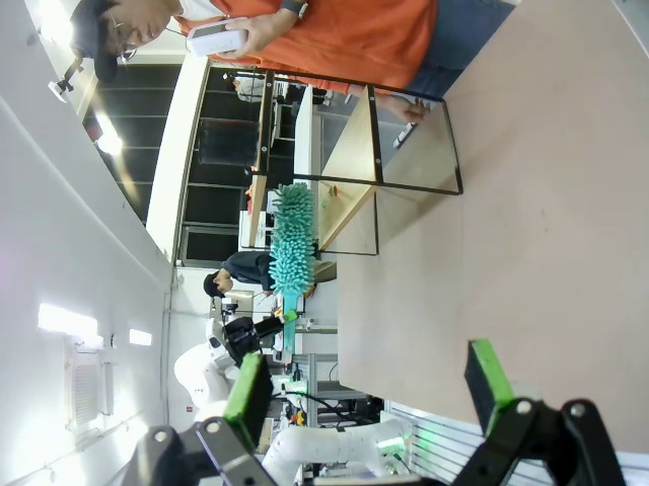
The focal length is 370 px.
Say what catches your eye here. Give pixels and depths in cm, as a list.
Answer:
- shelf (350, 152): 63.6 cm

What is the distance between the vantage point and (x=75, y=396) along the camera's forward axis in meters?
2.56

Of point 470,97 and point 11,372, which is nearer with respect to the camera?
point 470,97

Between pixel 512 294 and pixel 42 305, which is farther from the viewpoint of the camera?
pixel 42 305

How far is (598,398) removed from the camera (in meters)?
0.28

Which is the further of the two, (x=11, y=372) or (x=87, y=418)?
(x=87, y=418)

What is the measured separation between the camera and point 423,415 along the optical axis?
35.15 inches

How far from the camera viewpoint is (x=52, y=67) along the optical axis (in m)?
1.75

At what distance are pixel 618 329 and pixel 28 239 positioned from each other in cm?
274.7

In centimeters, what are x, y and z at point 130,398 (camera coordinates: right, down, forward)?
(-236.1, 181.7, 400.0)

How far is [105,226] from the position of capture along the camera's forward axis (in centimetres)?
323.2

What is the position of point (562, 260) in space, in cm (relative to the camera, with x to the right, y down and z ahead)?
(27.8, 0.7, 35.8)

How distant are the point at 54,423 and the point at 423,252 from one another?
298.2 centimetres

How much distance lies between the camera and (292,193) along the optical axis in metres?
0.88

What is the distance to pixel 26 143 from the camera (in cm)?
171.3

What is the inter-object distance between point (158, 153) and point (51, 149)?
10.184 feet

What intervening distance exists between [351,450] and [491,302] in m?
0.64

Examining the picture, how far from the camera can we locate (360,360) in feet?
3.40
